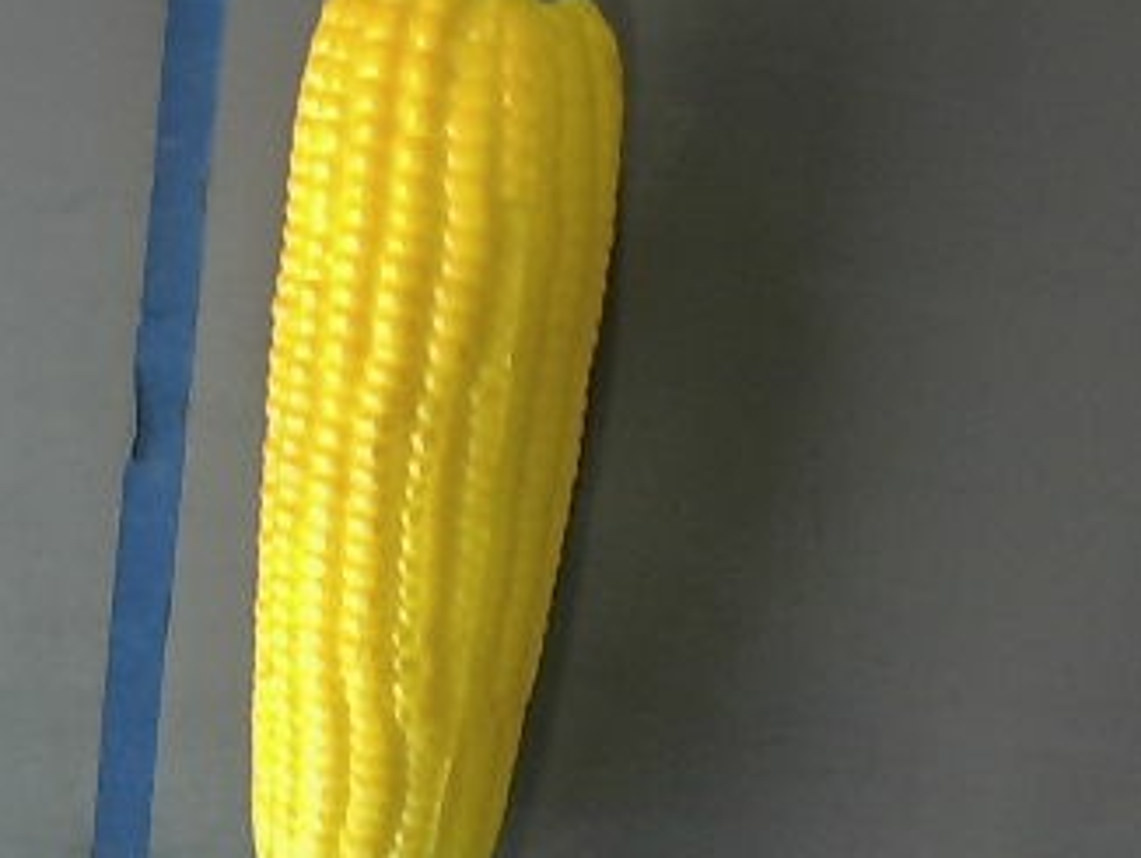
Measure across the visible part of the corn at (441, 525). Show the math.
Real span ~ 4.9 cm
Opposite edges: (260, 507), (566, 538)
Span in the image = sqrt((566 - 260)**2 + (538 - 507)**2) = 308 px
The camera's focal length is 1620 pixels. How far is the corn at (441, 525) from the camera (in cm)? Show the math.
Distance = focal length * real span / span in the image = 1620 * 4.9 / 308 = 25.8 cm
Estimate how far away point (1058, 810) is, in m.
0.291
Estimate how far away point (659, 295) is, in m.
0.281
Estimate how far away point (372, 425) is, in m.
0.244
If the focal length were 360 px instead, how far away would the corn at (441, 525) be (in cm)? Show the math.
Distance = focal length * real span / span in the image = 360 * 4.9 / 308 = 5.7 cm
